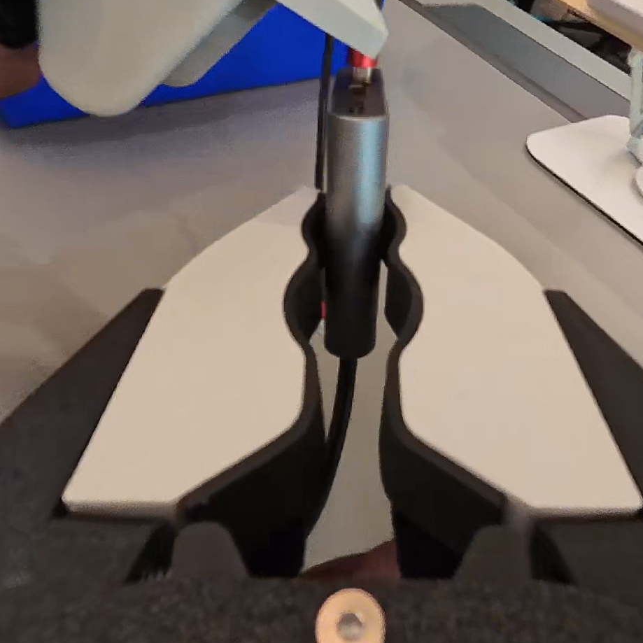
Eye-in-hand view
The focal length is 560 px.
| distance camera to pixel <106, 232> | 28cm |
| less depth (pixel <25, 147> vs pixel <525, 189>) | pixel <25, 147> |
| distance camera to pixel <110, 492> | 7cm |
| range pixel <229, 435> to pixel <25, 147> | 30cm |
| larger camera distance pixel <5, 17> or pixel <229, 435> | pixel <5, 17> |
